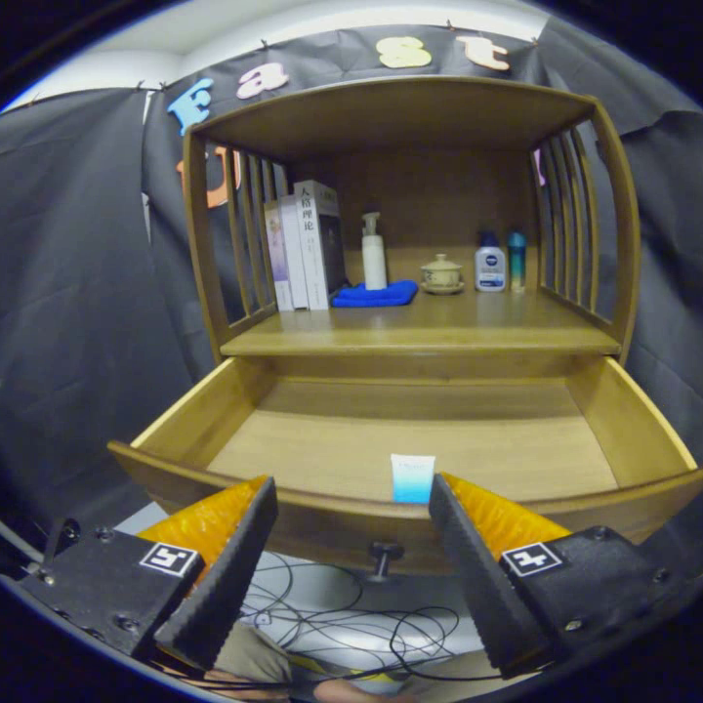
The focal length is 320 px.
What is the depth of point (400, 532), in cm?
15.6
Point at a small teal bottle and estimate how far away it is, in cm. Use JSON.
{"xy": [517, 242], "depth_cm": 53.5}
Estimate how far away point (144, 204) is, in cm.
86.4
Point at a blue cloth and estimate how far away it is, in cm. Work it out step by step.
Location: (395, 294)
Opposite edges: (334, 298), (416, 291)
Apparent span = √((416 − 334)² + (298 − 291)²) = 82 px
True span ≈ 14.9 cm
Distance = focal length × true span / apparent span = 320 × 14.9 / 82 = 58.1 cm
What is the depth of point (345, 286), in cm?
65.6
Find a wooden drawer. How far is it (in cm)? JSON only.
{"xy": [539, 423], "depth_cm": 34.9}
